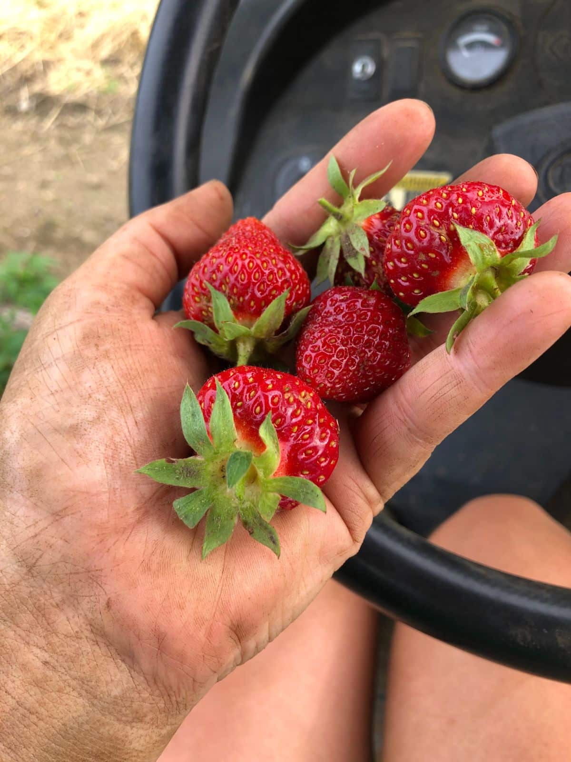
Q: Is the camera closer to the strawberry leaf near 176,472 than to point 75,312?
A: Yes
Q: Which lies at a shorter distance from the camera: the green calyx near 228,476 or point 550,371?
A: The green calyx near 228,476
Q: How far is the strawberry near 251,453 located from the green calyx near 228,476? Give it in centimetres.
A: Approx. 0.7cm
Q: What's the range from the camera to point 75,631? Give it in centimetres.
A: Approx. 26.2cm
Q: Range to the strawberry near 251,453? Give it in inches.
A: Approx. 9.4in
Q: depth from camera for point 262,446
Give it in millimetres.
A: Approx. 249mm
